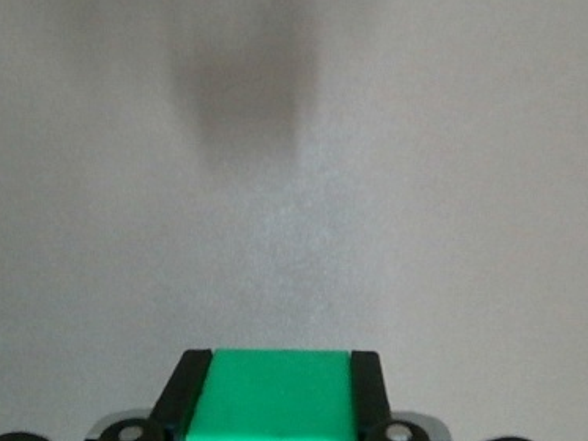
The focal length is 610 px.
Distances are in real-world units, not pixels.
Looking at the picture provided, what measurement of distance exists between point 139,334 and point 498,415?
6.78 inches

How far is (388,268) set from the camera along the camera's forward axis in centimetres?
25.3

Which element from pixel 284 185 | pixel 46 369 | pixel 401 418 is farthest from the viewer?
pixel 46 369

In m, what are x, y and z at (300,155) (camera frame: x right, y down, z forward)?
(0.003, -0.025, 0.230)

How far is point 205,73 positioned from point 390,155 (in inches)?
2.95

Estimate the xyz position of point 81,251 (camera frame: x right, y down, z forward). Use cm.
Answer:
(-8.3, 1.2, 24.2)

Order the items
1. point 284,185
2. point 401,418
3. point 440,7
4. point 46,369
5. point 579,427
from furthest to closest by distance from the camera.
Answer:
1. point 579,427
2. point 46,369
3. point 284,185
4. point 440,7
5. point 401,418

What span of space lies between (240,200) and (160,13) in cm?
7.4

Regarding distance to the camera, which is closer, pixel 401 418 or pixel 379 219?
pixel 401 418

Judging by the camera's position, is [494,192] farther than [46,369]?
No

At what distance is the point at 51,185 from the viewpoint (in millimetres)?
229

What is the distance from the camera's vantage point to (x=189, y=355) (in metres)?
0.161

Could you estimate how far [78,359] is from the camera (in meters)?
0.267

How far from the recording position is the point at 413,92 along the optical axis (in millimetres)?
220

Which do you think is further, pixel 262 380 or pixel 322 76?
pixel 322 76

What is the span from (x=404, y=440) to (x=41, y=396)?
0.208 m

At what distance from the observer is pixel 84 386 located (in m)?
0.275

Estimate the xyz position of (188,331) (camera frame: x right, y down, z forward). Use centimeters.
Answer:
(-4.4, 4.7, 26.3)

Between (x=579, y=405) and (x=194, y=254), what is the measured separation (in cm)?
19.8

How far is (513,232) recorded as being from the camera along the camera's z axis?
24.8cm

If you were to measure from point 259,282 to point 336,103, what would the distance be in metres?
0.081

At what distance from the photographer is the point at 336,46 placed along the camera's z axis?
212 millimetres

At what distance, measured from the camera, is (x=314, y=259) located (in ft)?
0.819
